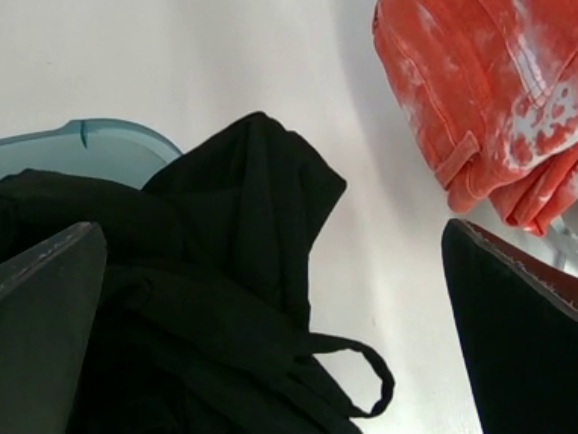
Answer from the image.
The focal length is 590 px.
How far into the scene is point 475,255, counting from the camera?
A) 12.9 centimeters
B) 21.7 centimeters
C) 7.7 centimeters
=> A) 12.9 centimeters
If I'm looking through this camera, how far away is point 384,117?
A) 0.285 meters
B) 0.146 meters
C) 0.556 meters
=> C) 0.556 meters
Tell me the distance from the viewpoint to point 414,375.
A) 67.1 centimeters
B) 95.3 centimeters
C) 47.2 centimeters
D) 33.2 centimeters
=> C) 47.2 centimeters
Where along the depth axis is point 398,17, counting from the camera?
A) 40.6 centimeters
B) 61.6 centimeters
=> A) 40.6 centimeters
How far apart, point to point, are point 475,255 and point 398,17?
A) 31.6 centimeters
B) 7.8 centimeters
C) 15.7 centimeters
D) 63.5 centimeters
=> A) 31.6 centimeters
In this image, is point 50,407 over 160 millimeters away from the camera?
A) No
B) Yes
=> A) No
